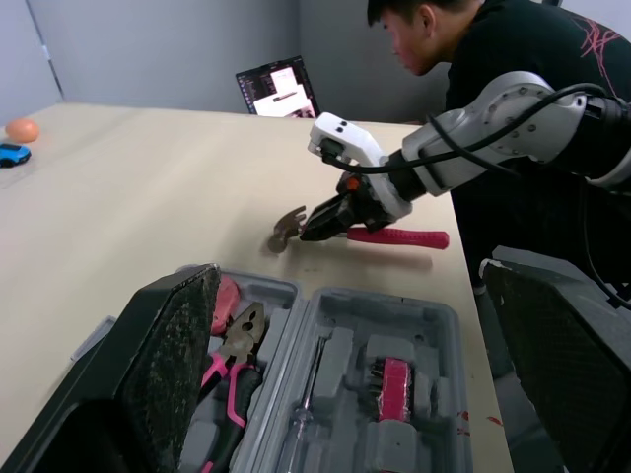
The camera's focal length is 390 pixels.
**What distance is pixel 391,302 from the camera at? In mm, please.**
305 millimeters

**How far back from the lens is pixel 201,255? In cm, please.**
37.9 centimeters

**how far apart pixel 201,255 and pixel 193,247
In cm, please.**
1.6 centimeters

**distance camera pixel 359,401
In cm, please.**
24.4 centimeters

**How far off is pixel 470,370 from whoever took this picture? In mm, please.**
273 millimeters

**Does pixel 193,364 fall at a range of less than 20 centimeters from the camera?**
Yep

